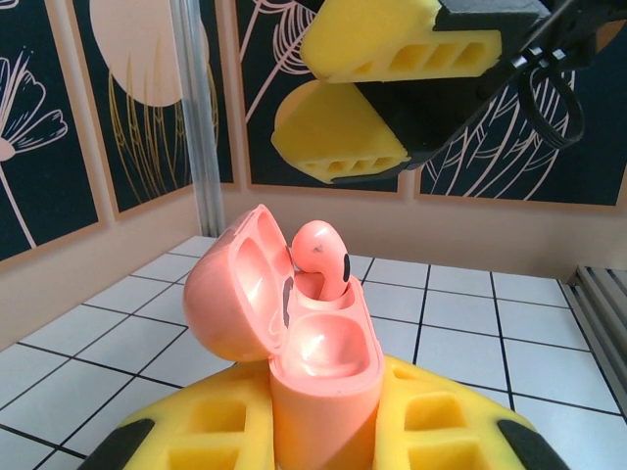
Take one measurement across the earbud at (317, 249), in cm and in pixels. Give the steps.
Actual size ≈ 2.1 cm
Edges: (301, 227), (346, 290)
Size in pixels = √((346 − 301)² + (290 − 227)²) = 77 px
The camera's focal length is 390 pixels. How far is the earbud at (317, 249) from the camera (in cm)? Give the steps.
Depth = focal length × actual size / size in pixels = 390 × 2.1 / 77 = 10.6 cm
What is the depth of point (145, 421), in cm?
6.6
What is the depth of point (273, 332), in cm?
7.7
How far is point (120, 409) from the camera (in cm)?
39.6
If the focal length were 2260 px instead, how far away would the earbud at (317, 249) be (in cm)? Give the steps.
Depth = focal length × actual size / size in pixels = 2260 × 2.1 / 77 = 61.6 cm
